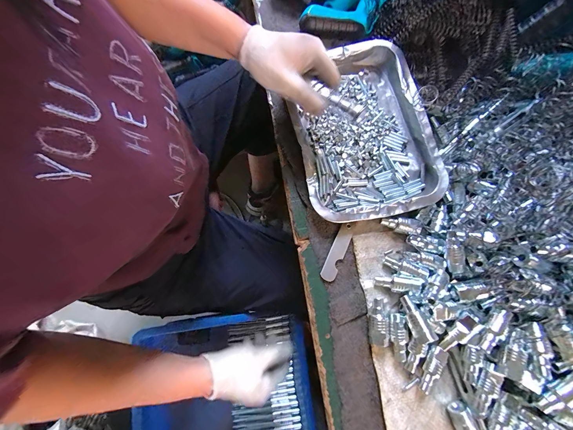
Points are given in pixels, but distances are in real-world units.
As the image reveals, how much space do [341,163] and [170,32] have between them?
0.941 feet

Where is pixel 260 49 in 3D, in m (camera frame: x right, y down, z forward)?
(-0.028, -0.184, 0.275)

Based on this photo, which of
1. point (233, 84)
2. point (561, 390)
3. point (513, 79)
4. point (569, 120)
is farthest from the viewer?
point (233, 84)

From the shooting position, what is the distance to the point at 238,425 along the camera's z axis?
483 millimetres

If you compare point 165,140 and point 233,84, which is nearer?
point 165,140

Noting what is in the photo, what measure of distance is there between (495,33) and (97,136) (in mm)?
479

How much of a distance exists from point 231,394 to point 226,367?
0.03m

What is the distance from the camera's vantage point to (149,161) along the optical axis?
0.24 meters

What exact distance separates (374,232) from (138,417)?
48.1cm

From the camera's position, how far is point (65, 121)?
17.5cm

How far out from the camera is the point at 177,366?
0.31m

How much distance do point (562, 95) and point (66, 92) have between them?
0.47 meters

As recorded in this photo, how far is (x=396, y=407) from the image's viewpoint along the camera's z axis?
28.2 centimetres

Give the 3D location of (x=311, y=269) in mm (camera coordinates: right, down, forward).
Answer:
(33, 71, 321)

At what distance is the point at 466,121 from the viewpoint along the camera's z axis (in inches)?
13.14

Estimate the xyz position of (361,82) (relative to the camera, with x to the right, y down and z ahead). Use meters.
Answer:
(0.116, -0.205, 0.381)

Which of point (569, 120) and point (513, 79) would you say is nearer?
point (569, 120)

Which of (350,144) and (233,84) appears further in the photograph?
(233,84)

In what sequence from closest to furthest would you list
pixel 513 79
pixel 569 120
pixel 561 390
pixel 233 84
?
pixel 561 390
pixel 569 120
pixel 513 79
pixel 233 84

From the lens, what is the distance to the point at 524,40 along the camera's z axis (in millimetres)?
310

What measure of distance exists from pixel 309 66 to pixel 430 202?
8.97 inches

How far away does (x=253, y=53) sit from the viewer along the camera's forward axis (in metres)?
0.28

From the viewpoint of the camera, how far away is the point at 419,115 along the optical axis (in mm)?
340
